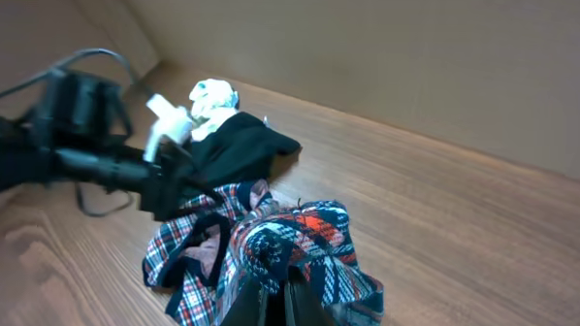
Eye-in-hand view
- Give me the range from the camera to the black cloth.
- 622 mm
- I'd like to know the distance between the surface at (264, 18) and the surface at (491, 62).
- 390 mm
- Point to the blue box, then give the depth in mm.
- blue box not found
